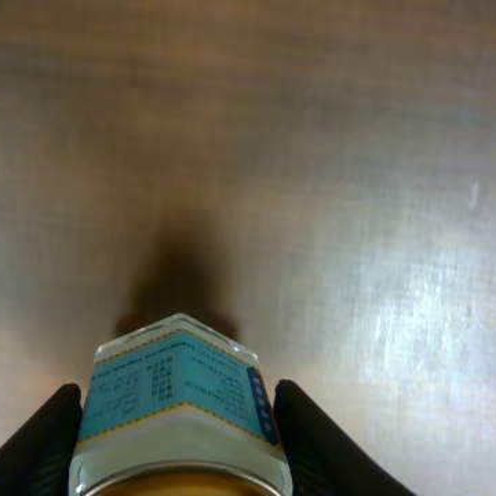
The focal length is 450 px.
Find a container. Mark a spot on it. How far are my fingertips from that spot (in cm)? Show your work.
Where the fingertips would meet: pixel (179, 407), depth ≈ 9.5 cm
Container: pixel (177, 431), depth ≈ 7.0 cm
Ahead = object depth - fingertip depth = 7.0 - 9.5 = -2.5 cm
Right of the fingertips ≈ 0.0 cm
Down from the fingertips ≈ -0.5 cm
Total distance = sqrt(ahead^2 + right^2 + down^2) = sqrt((-2.5)^2 + 0.0^2 + (-0.5)^2) = 2.5 cm
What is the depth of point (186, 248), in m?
0.101
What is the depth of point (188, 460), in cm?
6.8
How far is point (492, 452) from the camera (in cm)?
13.9
